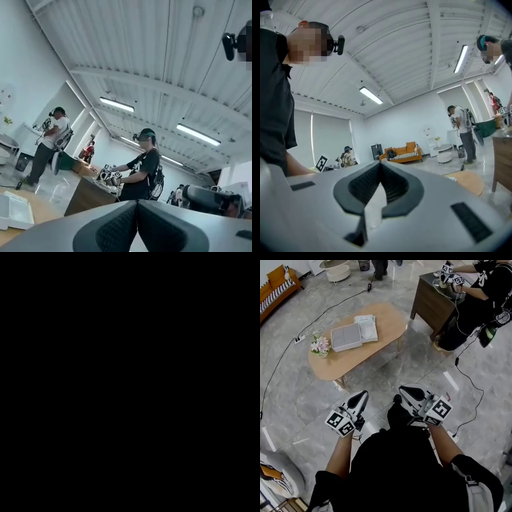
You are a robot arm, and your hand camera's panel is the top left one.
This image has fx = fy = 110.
Compute the norm of the vector from the surface at (x=237, y=158) to the surface at (x=110, y=145). No need to be exact.
17ft
the surface at (x=207, y=125) or the surface at (x=222, y=118) nearer to camera
The surface at (x=222, y=118)
closer to camera: the surface at (x=237, y=158) or the surface at (x=124, y=153)?
The surface at (x=237, y=158)
Between the surface at (x=110, y=145) and the surface at (x=210, y=97), which is further from where the shot was taken?
The surface at (x=110, y=145)
If I'm looking through this camera, how far away is the surface at (x=71, y=114)? No need to be exact.
14ft
Tell me the distance between the surface at (x=207, y=125) and the surface at (x=124, y=153). No need to be exact.
12ft
